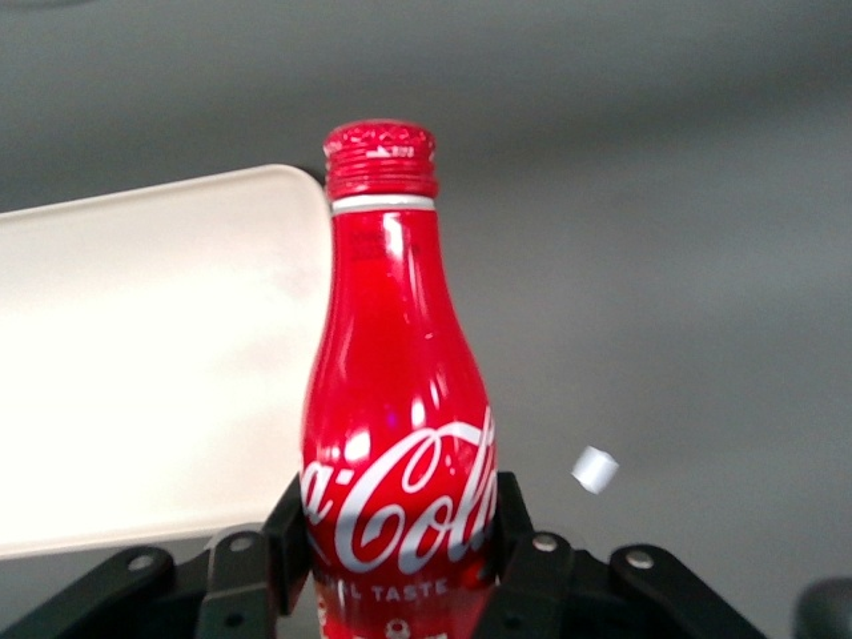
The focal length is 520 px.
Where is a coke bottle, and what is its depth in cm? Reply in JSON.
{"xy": [397, 441], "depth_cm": 10.9}
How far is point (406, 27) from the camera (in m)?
0.335
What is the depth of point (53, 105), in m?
0.353
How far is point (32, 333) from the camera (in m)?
0.383
